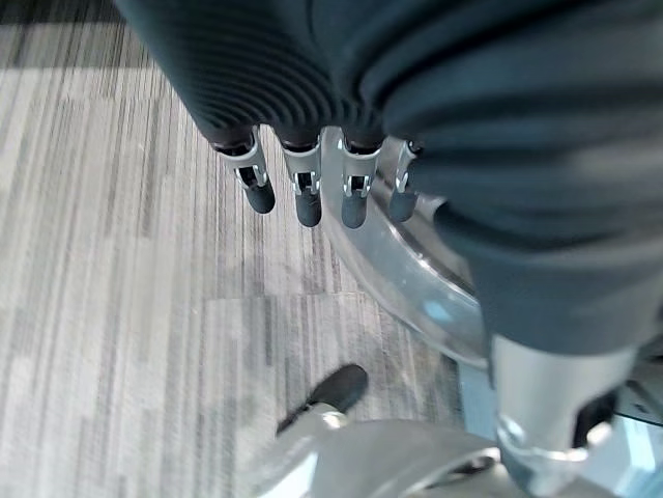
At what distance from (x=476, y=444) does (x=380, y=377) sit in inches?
16.26

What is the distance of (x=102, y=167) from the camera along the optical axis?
630 mm

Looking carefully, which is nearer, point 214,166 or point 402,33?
point 402,33

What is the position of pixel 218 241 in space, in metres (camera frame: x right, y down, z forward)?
(-0.228, -0.049, 0.612)

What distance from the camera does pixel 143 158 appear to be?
64.3 cm

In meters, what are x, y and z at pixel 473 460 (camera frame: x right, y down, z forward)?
(0.069, 0.099, 0.166)

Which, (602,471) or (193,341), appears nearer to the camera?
(602,471)

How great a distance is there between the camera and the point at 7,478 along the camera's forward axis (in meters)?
0.478

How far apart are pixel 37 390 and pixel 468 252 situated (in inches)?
27.72

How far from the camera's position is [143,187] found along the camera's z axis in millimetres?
627

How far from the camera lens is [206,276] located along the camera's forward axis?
1.938 ft

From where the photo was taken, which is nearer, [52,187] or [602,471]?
[602,471]

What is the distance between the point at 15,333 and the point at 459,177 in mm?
742

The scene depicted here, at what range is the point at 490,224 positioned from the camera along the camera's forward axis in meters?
0.062

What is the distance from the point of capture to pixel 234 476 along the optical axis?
1.676ft

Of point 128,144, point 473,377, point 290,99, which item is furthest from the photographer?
point 128,144

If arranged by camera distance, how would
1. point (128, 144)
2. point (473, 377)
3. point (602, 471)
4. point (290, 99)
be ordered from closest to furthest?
point (290, 99)
point (602, 471)
point (473, 377)
point (128, 144)

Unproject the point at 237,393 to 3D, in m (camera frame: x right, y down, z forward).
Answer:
(-0.169, 0.212, 0.543)

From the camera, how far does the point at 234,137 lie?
0.096 meters

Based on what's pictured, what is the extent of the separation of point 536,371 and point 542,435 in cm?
2.6

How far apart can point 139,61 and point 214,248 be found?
468mm

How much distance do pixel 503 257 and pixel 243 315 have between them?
562 millimetres

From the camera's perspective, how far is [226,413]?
53.3 centimetres
